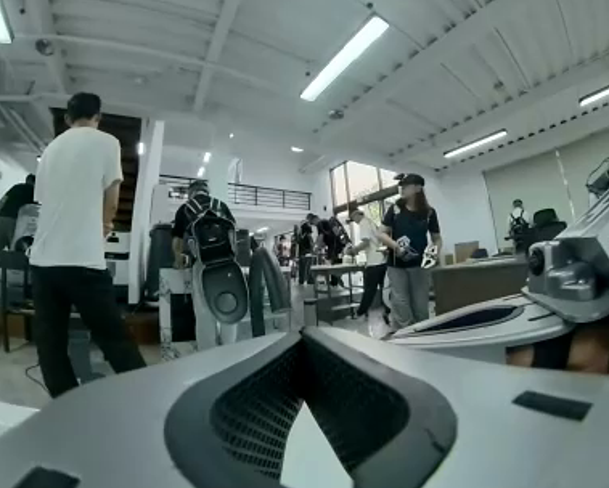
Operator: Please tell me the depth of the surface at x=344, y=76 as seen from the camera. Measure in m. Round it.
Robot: 2.3m.
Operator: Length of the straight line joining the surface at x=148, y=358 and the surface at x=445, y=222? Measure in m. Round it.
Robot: 6.1m.
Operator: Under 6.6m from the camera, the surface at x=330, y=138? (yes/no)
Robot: Yes.
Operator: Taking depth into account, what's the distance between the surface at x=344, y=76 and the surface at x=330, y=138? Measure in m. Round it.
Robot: 1.2m.
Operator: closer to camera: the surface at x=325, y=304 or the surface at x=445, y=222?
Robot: The surface at x=325, y=304.
